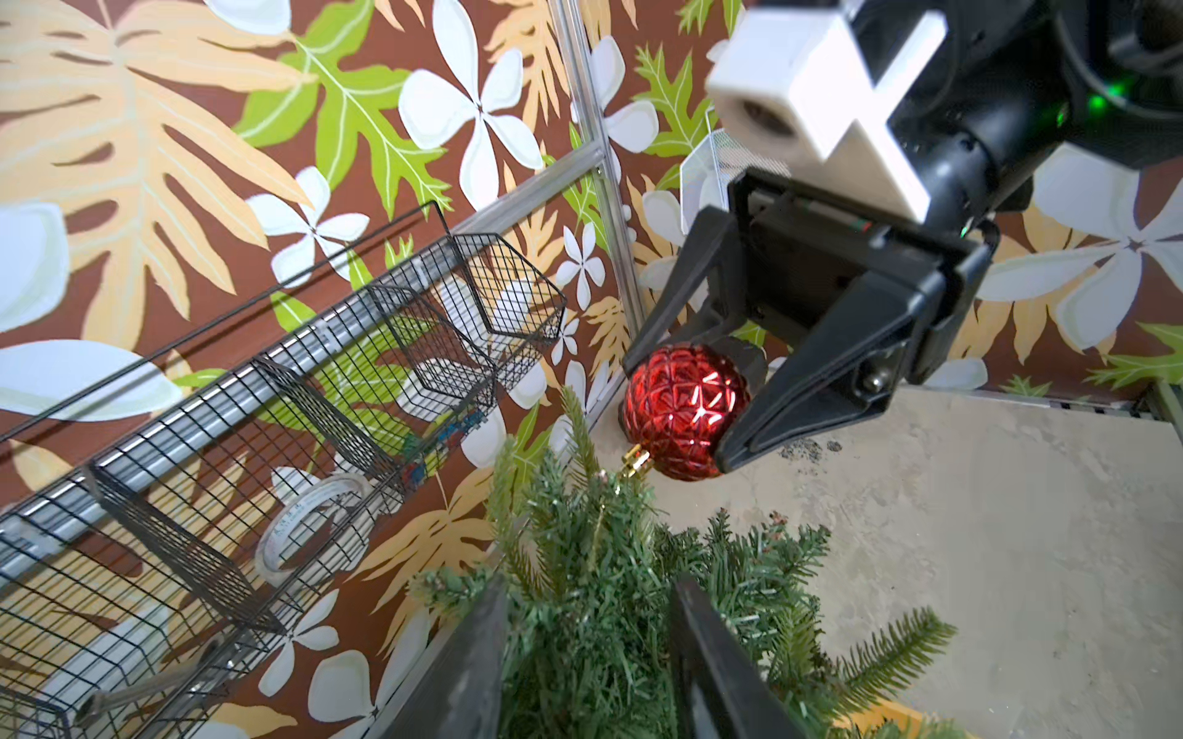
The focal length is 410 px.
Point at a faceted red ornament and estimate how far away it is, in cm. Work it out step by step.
Pixel: (687, 388)
Edges: (657, 469), (707, 347)
Size in the image = sqrt((707 - 657)**2 + (469 - 347)**2) = 132 px
Actual size ~ 5.1 cm
Depth = focal length * actual size / size in the image = 410 * 5.1 / 132 = 15.8 cm
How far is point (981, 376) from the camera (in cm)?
62.6
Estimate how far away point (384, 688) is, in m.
0.511
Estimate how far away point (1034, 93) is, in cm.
15.4
